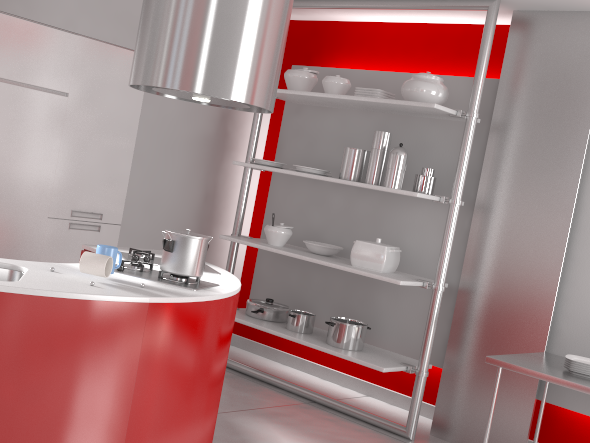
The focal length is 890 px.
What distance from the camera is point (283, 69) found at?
6933 millimetres

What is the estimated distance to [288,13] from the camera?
12.5 ft

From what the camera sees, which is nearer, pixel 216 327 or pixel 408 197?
pixel 216 327

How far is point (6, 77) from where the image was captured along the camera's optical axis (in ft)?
17.0

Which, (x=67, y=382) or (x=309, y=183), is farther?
(x=309, y=183)

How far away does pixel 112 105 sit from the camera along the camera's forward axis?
19.0 ft

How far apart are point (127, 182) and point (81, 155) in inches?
17.1

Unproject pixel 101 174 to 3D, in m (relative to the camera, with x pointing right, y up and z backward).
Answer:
(-1.28, 0.31, -5.82)

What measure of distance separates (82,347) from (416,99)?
3.01 metres

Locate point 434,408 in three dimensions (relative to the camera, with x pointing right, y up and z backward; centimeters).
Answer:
(91, -122, -584)

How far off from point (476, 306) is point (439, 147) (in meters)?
1.04

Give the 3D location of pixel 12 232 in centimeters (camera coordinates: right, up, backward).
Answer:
(-174, -7, -537)

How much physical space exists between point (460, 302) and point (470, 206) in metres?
0.59

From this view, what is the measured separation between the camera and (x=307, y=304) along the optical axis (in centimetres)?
621

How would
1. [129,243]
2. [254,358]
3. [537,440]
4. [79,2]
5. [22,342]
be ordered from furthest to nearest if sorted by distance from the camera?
[254,358]
[129,243]
[79,2]
[537,440]
[22,342]

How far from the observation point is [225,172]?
670cm

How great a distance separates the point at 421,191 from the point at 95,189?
2.12 m

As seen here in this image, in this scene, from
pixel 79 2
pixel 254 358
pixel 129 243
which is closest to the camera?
pixel 79 2

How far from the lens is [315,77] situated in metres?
5.91

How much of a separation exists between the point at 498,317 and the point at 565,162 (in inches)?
38.0

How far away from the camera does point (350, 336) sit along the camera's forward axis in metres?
5.44

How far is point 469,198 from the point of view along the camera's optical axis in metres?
5.49
